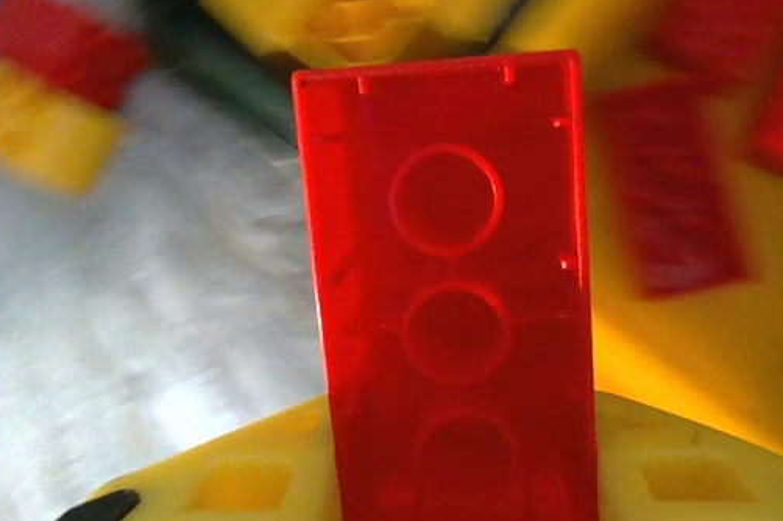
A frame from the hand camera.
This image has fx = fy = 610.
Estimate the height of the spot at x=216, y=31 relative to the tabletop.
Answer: 1.4 inches
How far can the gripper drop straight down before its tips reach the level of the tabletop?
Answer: 4.4 inches
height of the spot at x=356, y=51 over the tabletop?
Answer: 1.5 inches
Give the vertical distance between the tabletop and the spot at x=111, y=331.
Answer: 0.0 inches
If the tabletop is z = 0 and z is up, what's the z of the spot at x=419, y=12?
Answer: 1.4 inches
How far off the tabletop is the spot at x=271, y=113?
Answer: 1.5 inches
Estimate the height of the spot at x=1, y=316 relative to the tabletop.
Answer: 0.0 inches
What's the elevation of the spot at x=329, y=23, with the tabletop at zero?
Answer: 1.5 inches
